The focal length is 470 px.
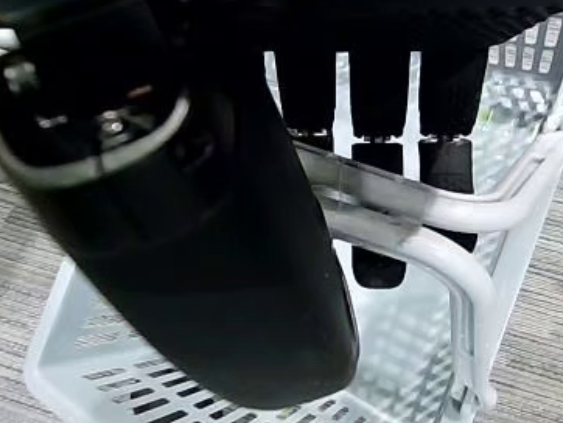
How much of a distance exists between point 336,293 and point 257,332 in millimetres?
17

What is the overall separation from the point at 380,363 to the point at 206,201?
15.64 inches

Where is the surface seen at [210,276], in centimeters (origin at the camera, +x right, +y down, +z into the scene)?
(-1.0, 0.9, 7.0)

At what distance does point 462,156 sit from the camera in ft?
0.393

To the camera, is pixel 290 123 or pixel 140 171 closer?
pixel 140 171

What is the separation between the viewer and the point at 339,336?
9.3 cm

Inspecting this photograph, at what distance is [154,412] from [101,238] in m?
0.283

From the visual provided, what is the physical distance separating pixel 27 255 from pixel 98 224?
75.2 cm

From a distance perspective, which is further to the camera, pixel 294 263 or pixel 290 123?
pixel 290 123

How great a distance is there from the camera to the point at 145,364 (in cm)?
36.1

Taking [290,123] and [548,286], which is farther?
[548,286]

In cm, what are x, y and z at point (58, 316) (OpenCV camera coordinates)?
(-14.1, 6.6, 32.8)

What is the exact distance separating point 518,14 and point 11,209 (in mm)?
827

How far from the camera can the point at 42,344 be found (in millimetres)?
327

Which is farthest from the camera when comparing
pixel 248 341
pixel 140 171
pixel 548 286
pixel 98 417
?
pixel 548 286

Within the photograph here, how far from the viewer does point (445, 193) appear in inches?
4.17

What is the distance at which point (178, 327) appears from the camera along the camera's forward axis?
7.8 cm

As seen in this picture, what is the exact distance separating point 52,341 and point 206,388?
10.75 inches

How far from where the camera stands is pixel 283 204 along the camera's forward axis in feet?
0.234

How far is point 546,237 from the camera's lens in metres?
0.640

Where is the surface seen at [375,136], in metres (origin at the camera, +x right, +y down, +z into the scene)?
(0.024, -0.020, 0.118)

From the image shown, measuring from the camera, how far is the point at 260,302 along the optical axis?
76 millimetres

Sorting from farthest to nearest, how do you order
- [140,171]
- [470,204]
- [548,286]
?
1. [548,286]
2. [470,204]
3. [140,171]
